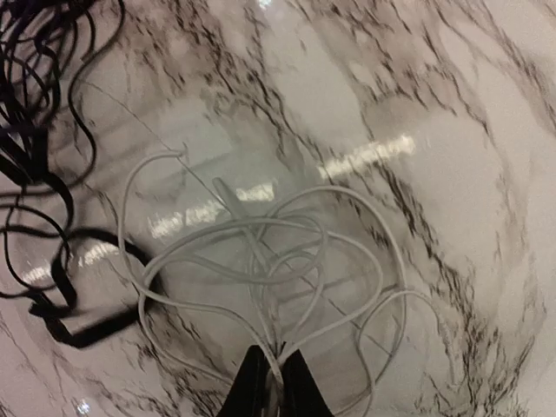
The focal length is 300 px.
What is the depth value of the point at (66, 181)?
a. 6.8 cm
b. 11.4 cm
c. 4.1 cm
b.
I'd like to know the distance between the point at (466, 197) and the point at (77, 93).
a. 24.7 cm
b. 12.0 cm
c. 17.2 cm
c.
What is the depth value of the point at (212, 168)?
a. 10.8 cm
b. 40.4 cm
c. 5.6 cm
d. 20.9 cm
a.
depth of the point at (466, 197)
a. 10.0 cm
b. 5.1 cm
a.
